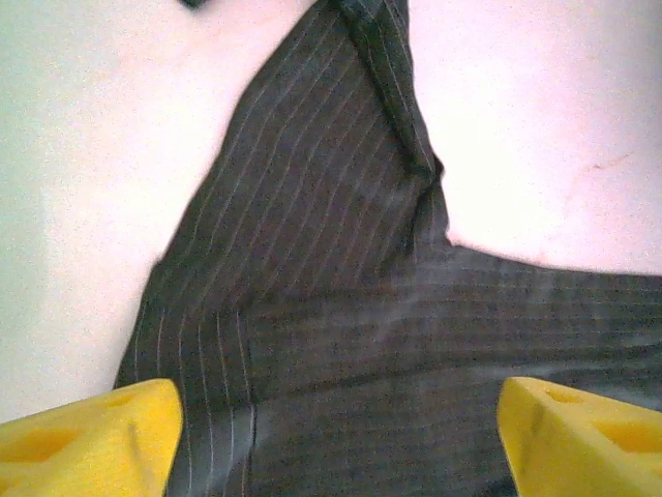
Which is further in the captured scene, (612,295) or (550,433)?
(612,295)

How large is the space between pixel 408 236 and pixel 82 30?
0.745 feet

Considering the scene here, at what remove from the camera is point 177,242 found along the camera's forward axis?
0.781 feet

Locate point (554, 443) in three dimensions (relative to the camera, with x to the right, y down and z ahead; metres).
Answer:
(0.040, 0.035, 0.072)

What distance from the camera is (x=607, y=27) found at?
345 mm

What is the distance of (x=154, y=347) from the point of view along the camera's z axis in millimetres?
220

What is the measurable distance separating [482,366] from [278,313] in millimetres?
157

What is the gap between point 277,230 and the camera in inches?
9.87

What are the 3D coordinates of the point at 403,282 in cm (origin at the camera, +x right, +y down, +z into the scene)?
(5.0, 2.3, 27.9)

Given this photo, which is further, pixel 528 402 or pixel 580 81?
pixel 580 81

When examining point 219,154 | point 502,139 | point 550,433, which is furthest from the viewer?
point 502,139

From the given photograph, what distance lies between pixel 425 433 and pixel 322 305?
0.363ft

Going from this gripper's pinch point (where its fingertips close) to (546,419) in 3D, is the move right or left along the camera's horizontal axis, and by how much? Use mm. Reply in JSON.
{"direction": "right", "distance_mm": 38}

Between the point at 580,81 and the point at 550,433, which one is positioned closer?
the point at 550,433

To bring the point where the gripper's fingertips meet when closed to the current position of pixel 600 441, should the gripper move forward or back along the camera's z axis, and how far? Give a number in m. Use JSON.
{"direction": "back", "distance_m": 0.030}

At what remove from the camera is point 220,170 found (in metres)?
0.246

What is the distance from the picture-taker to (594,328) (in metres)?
0.327

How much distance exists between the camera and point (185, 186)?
0.242 metres

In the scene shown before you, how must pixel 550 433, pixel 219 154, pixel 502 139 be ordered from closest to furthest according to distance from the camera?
pixel 550 433 → pixel 219 154 → pixel 502 139

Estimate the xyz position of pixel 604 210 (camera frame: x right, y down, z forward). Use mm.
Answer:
(229, -31, 337)

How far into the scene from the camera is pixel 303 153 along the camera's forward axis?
26.1 centimetres

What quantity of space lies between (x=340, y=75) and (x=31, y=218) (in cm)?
20.1

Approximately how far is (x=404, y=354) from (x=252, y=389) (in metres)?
0.101

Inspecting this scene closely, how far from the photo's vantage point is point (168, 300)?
224 mm

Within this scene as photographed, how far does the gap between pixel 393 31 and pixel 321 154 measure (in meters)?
0.095

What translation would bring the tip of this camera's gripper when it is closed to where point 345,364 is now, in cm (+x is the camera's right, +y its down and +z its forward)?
(0.7, 3.8, 16.0)

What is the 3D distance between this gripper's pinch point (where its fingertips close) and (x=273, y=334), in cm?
15.6
